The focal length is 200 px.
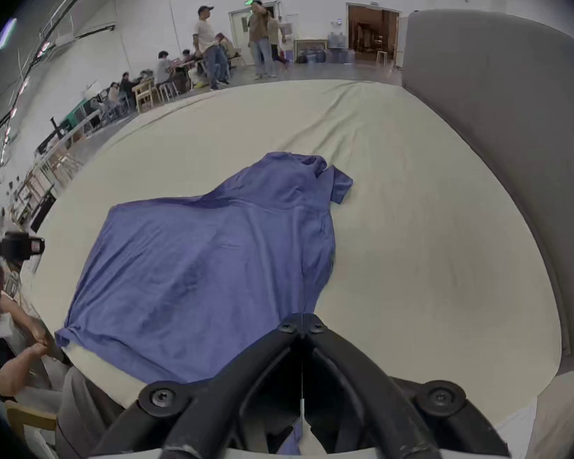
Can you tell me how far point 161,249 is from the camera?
0.317 metres

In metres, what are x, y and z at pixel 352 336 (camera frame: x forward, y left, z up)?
(0.212, -0.078, -0.131)

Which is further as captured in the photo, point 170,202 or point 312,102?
point 312,102

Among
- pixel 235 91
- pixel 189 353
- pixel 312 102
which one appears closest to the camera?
pixel 189 353

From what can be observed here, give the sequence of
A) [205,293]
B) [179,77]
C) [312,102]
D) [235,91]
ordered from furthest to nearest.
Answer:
[179,77], [235,91], [312,102], [205,293]

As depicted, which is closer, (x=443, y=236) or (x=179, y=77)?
(x=443, y=236)

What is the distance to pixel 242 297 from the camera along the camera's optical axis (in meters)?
0.255

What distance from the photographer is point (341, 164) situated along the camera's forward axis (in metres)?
0.406

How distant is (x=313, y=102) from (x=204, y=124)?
420 millimetres

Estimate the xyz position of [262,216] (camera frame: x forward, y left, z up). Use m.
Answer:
(0.321, 0.039, 0.022)

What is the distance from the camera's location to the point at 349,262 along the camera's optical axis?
273 millimetres

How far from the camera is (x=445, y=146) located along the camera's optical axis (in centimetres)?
43.1

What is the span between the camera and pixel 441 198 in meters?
0.320

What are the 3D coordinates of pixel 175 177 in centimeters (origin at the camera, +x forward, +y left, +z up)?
(45.7, 28.9, 13.1)

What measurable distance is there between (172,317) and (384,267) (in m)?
0.315

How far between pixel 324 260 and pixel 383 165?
27.4 cm

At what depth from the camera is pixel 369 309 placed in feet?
0.753

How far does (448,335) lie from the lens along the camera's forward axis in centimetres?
18.2

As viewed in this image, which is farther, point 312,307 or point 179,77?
point 179,77

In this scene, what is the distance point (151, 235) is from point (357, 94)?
92.5 cm

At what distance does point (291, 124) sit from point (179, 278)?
0.509m

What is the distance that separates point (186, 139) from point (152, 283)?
52.2 cm

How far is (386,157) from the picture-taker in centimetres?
41.2
